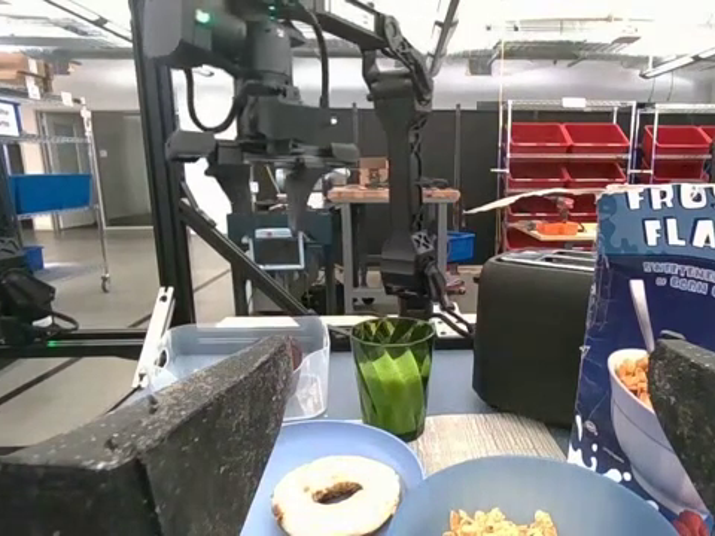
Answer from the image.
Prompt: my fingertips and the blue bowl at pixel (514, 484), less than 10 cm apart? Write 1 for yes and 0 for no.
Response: 0

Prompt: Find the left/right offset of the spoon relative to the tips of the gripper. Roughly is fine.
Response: Just about 14 cm to the right.

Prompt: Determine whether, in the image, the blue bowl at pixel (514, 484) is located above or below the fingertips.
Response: The blue bowl at pixel (514, 484) appears below the fingertips in the image.

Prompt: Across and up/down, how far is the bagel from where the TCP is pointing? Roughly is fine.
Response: 8 cm to the left and 24 cm down to line up with the bagel.

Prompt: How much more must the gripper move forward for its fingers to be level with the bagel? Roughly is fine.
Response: Looks like 21 cm.

